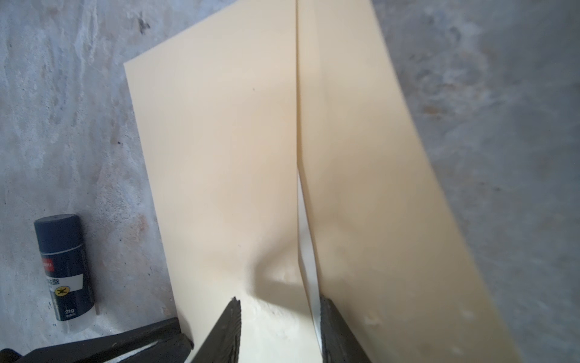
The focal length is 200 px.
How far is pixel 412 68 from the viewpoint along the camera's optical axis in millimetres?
69

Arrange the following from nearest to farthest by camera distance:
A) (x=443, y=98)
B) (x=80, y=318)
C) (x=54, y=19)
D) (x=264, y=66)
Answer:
(x=443, y=98)
(x=264, y=66)
(x=54, y=19)
(x=80, y=318)

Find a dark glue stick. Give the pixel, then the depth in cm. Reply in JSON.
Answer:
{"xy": [62, 266], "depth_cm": 16.9}

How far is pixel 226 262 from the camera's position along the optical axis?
0.379 ft

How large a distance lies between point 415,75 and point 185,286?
0.517 ft

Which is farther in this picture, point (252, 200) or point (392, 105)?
point (252, 200)

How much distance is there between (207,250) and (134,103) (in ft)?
0.320

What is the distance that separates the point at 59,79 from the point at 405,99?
240 millimetres

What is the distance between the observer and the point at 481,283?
0.231ft

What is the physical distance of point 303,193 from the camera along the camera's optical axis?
0.090 metres

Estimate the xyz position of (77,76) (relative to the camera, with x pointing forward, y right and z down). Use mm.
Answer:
(149, -147, -82)

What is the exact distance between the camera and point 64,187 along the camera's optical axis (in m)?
0.185

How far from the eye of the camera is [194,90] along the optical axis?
10.6cm

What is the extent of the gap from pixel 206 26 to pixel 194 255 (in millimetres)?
115

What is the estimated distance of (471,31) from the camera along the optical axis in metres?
0.062

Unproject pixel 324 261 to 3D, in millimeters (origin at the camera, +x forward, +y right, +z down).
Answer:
(91, 20, 28)

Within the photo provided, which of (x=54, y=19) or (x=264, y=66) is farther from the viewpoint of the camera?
(x=54, y=19)

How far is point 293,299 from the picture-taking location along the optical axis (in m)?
0.101
